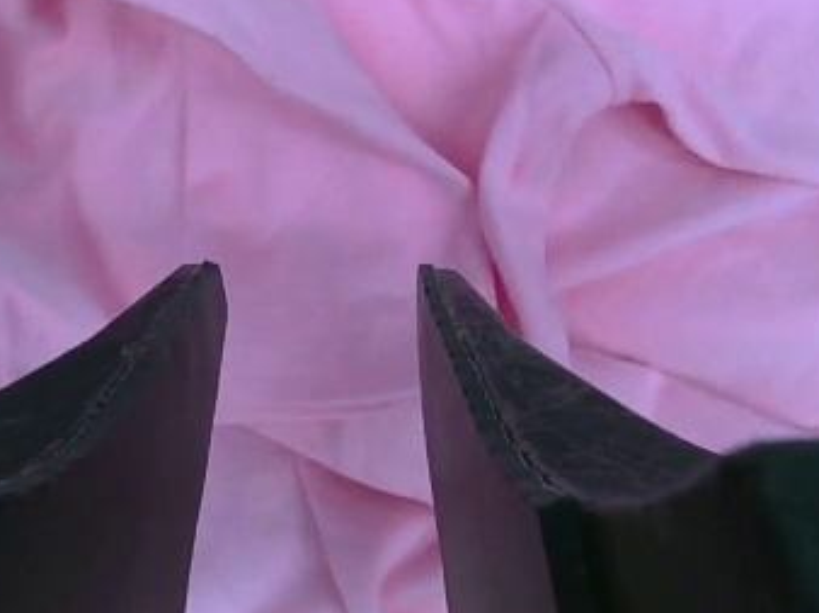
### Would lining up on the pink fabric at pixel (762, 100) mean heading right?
yes

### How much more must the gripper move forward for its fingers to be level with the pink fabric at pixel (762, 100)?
66 millimeters

